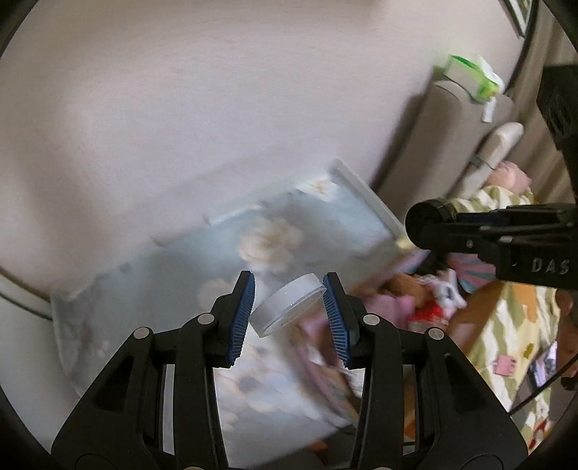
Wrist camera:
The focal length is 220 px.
What's the range from the camera to the spot at pixel (274, 251)? Use mm. Just the number.
303
How far is the spot at pixel (277, 221) from where the picture was taken? Use mm. Just the number.
328
Identify whichever of the spot at pixel (175, 317) and the spot at pixel (419, 165) lies farther from the camera.
spot at pixel (419, 165)
Kindly provide the distance between the spot at pixel (274, 251) and the spot at pixel (341, 232). Use mm. Just the number.
104
